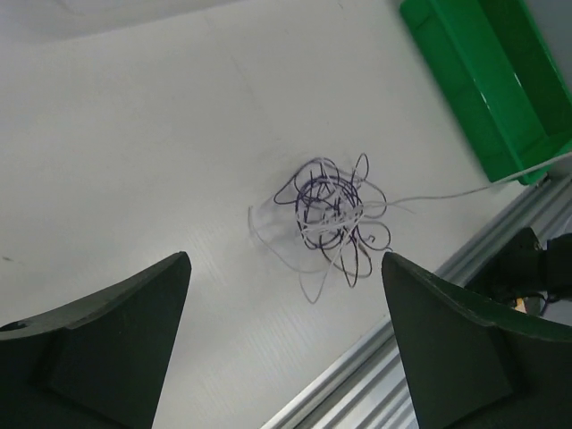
Query: How far off is the spot at pixel (256,290) from whoever took this picture (inches)? Roughly is fine. Format: JSON
Result: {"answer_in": 16}
Query: Between the spot at pixel (514,408) and the spot at pixel (458,48), which is further from where the shot was taken? Format: JSON
Result: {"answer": "spot at pixel (458,48)"}
Query: Q: distance between the spot at pixel (77,22) and the spot at pixel (367,55) (inches)? Roughly is fine. Format: JSON
Result: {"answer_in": 15}
Query: When you look at this picture and think about how far things are from the camera, which would you say is nearer, the spot at pixel (273,246) or the spot at pixel (367,55)? Format: JSON
Result: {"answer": "spot at pixel (273,246)"}
Query: So how far is the spot at pixel (458,48) from the spot at pixel (273,246) (inches)? Roughly is fine. Format: JSON
Result: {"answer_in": 17}
Query: Compute the norm of the vector from the spot at pixel (514,408) to the spot at pixel (256,290). (in inches) Roughly is fine. Format: JSON
Result: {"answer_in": 13}
